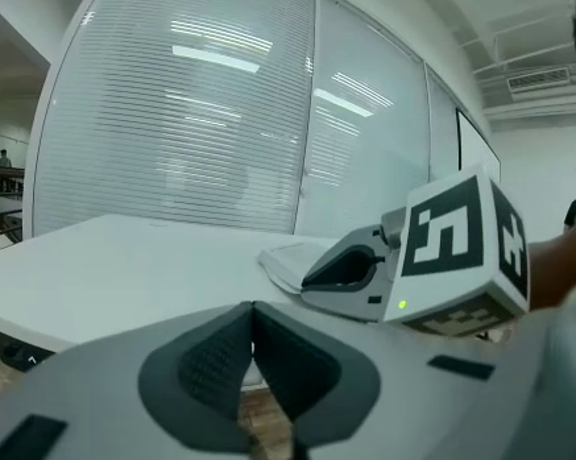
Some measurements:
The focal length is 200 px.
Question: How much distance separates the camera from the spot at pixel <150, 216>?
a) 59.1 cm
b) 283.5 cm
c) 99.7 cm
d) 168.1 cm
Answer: a)

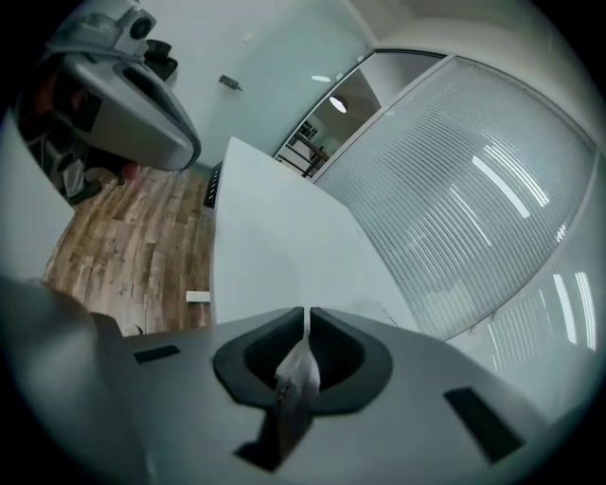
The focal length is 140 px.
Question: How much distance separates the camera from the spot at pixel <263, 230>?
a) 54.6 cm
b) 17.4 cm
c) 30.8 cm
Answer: b)

